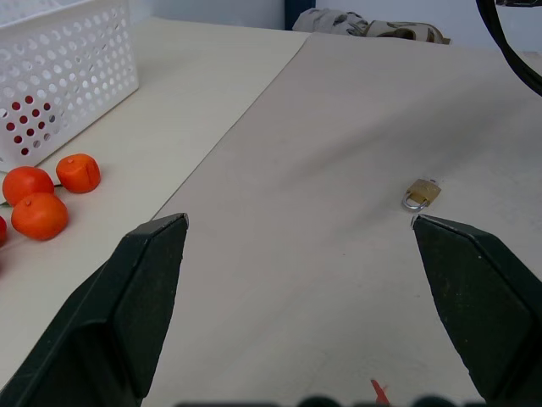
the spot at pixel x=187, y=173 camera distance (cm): 33.2
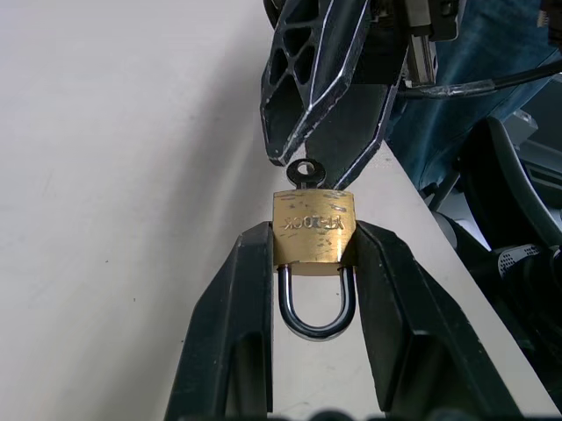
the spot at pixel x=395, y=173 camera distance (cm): 26.7
